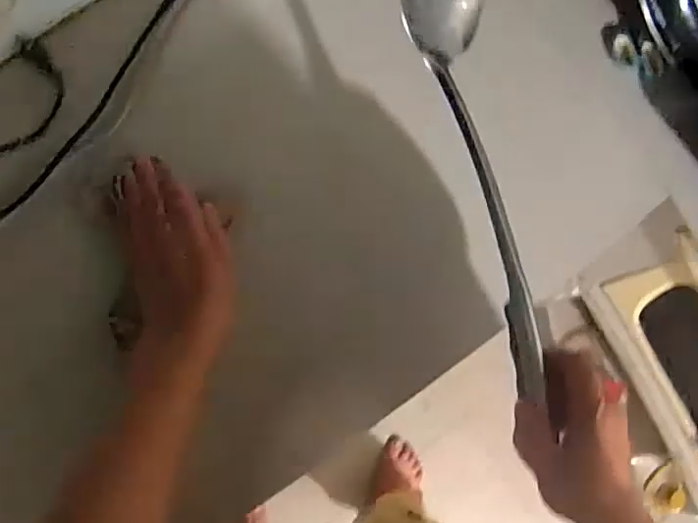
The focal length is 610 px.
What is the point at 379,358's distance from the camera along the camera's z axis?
486mm

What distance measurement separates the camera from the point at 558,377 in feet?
1.21

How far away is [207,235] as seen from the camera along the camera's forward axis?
1.498 feet

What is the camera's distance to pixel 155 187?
46.9 cm

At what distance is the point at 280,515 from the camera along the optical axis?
3.868 ft

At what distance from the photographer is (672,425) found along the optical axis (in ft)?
3.17

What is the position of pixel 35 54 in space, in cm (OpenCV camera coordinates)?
(-29.5, -21.5, 51.0)

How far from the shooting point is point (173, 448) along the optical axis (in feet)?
1.27

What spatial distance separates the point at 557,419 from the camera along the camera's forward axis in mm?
361

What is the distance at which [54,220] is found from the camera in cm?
46.4
